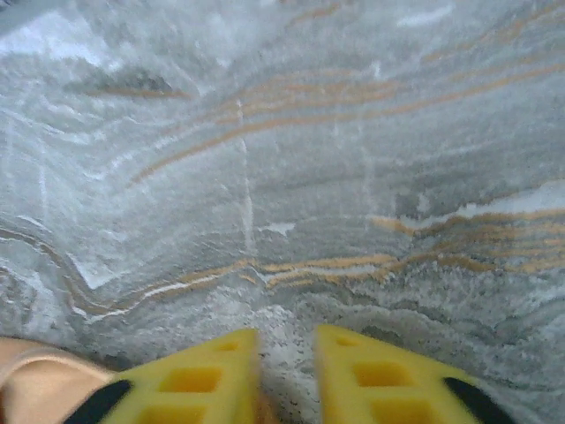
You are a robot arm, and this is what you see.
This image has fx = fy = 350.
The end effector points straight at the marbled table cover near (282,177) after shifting one millimetre to the left and thirty-six millimetres up.
